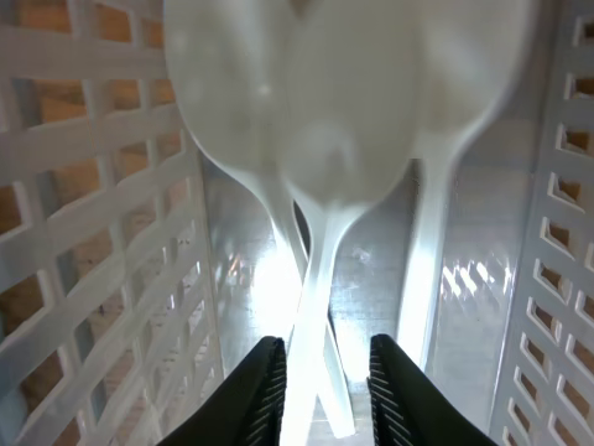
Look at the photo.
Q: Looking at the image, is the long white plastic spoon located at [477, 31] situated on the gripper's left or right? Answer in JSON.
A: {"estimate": "right"}
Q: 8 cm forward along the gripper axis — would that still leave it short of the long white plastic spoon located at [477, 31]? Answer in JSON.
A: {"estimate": false}
